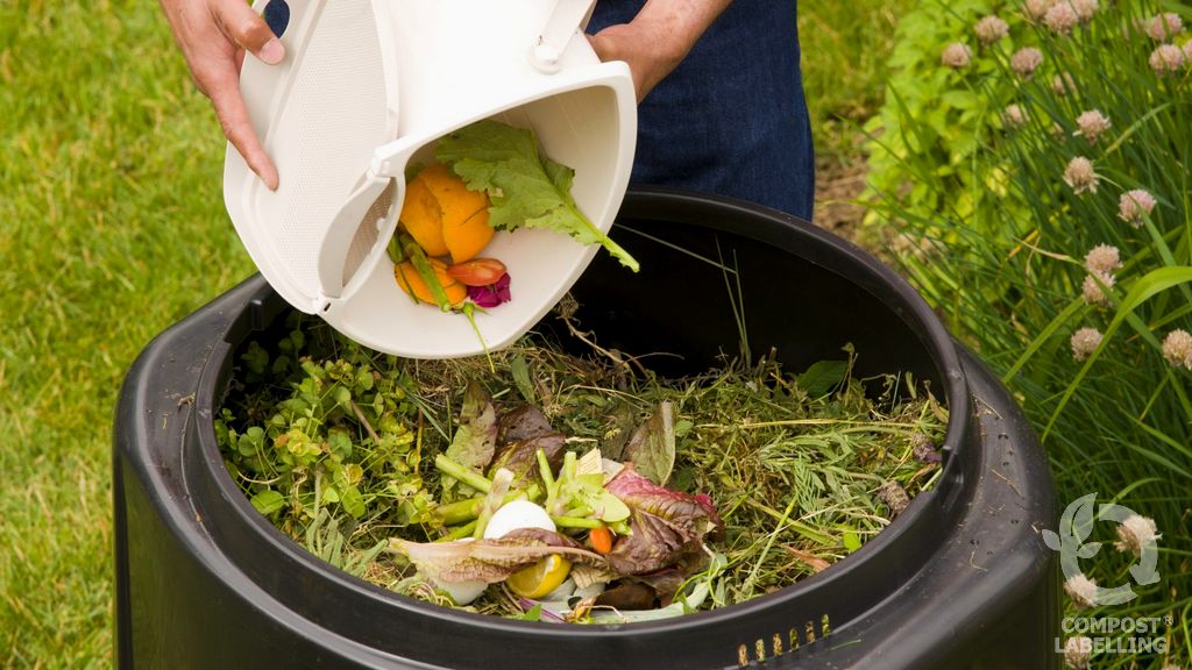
The distance between the lens and the eggshell located at x=517, y=519 is 1.3 m.
The green leaf located at x=522, y=184 sits 1.3 m from the camera.
